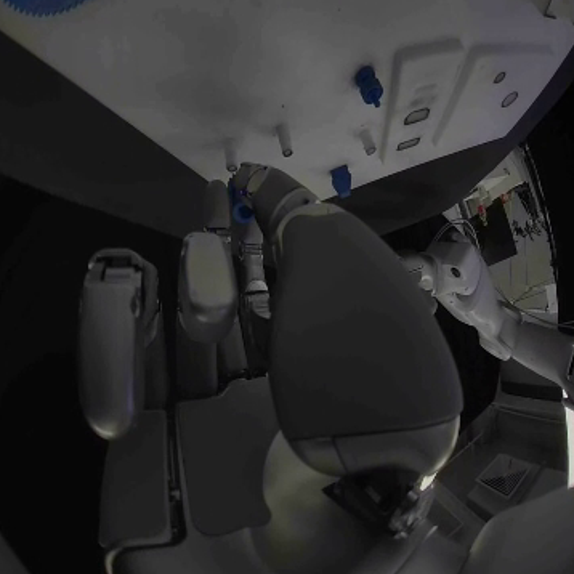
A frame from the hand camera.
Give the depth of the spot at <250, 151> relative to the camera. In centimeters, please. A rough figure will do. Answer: 15 cm
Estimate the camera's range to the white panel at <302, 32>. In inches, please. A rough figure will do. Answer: 3 in
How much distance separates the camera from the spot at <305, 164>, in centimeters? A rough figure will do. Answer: 18 cm
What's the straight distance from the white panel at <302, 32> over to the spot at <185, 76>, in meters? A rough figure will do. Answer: 0.06 m
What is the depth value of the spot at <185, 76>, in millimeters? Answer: 78 mm
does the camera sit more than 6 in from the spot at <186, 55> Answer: no
